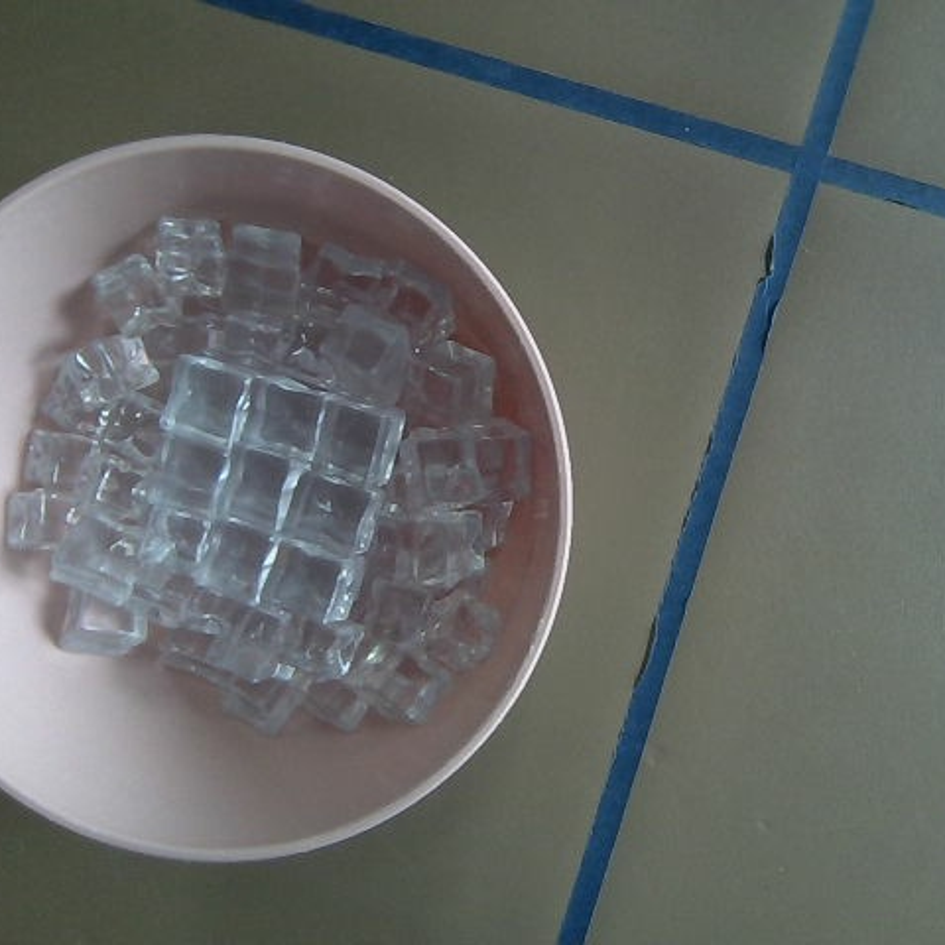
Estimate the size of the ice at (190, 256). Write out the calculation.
True span ≈ 2.3 cm
Edge pixels: (190, 219), (190, 294)
Span in pixels = 294 - 219 = 75 px
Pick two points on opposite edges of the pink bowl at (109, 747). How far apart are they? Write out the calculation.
True span ≈ 20.0 cm
Edge pixels: (262, 142), (262, 857)
Span in pixels = 857 - 142 = 715 px
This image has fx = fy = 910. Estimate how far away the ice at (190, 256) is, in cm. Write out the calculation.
Depth = focal length × true span / span in pixels = 910 × 2.3 / 75 = 27.9 cm
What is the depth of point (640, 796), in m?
0.35
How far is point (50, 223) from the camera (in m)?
0.26
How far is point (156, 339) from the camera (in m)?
0.30
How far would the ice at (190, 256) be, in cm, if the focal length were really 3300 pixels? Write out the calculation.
Depth = focal length × true span / span in pixels = 3300 × 2.3 / 75 = 101.2 cm
